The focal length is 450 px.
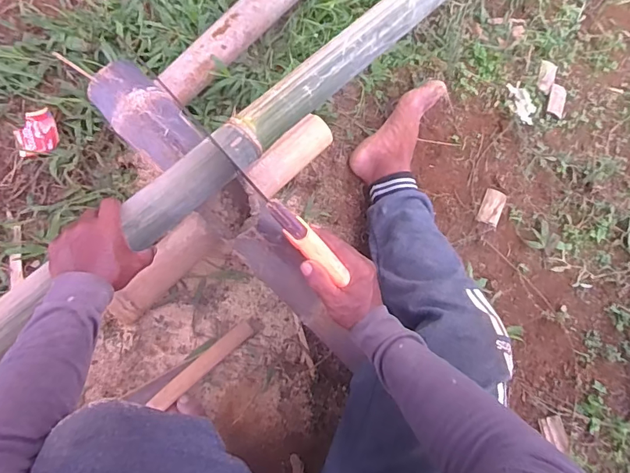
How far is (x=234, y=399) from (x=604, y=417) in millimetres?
654

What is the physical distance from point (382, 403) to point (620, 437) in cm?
50.1

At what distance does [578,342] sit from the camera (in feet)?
2.71

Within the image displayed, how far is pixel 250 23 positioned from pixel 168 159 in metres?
0.33

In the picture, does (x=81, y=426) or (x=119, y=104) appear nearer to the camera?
(x=81, y=426)

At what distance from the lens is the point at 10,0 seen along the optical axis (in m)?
0.89

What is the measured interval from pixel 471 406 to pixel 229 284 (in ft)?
1.58

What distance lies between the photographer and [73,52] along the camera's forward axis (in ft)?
2.83

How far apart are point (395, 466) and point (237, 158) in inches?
17.92

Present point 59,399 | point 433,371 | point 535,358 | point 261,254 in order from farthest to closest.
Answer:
point 535,358 → point 261,254 → point 433,371 → point 59,399

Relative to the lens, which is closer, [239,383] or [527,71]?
[239,383]

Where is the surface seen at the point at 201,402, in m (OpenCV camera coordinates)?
(-0.192, 0.280, 0.752)

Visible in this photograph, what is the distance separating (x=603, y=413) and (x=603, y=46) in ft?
2.46

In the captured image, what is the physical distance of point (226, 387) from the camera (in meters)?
0.76

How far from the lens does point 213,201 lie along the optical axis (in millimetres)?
746

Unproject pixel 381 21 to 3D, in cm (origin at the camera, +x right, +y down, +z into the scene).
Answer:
(10.5, -33.9, 70.3)

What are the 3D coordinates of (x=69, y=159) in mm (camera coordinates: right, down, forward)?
(-450, -142, 817)

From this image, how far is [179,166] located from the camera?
2.063 ft

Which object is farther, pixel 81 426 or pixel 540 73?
pixel 540 73

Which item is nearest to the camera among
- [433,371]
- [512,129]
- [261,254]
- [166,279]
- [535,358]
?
[433,371]

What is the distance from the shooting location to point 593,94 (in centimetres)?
94.3

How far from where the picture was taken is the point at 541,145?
905 millimetres

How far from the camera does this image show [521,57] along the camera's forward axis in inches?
36.51
